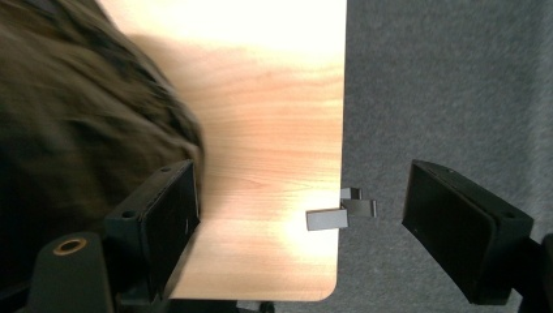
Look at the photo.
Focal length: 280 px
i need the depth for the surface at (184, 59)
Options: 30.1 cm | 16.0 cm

30.1 cm

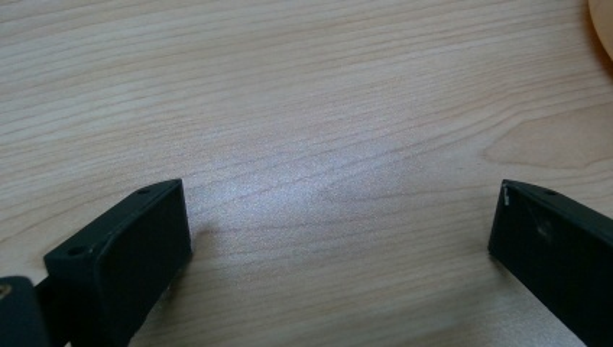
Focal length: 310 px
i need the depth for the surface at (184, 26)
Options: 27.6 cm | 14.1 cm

14.1 cm

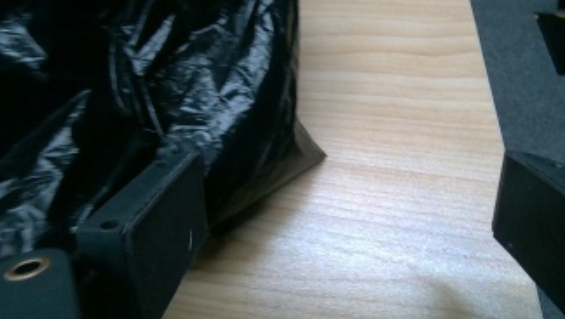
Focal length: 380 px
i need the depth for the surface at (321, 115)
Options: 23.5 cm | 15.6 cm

15.6 cm

